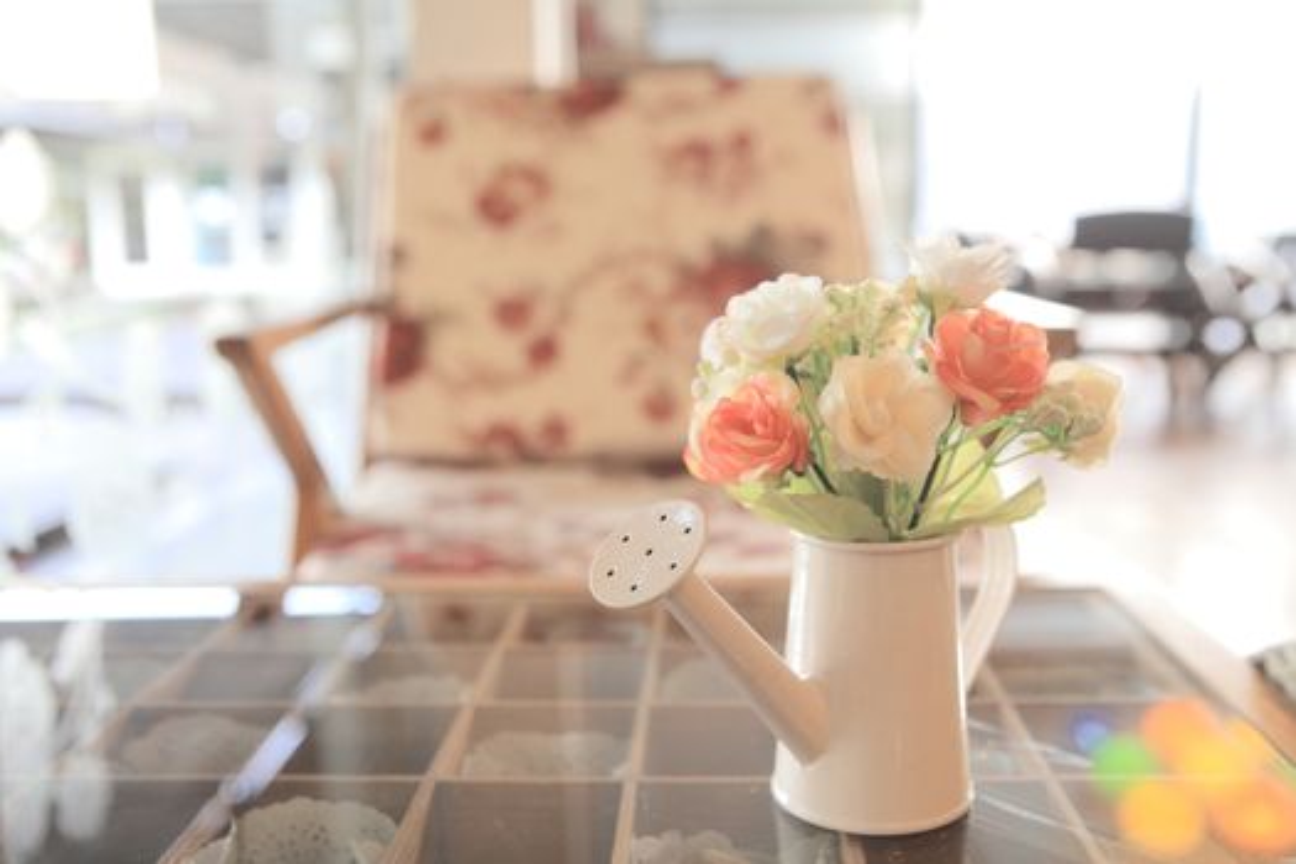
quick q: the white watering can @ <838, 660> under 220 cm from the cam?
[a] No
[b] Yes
[b] Yes
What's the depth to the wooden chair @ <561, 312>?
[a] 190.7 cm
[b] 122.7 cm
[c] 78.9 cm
[a] 190.7 cm
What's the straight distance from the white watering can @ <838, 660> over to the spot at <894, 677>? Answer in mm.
28 mm.
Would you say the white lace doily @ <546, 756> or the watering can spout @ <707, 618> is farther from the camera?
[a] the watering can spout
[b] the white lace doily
[b] the white lace doily
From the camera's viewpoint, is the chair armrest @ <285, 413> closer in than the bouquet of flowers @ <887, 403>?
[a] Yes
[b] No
[b] No
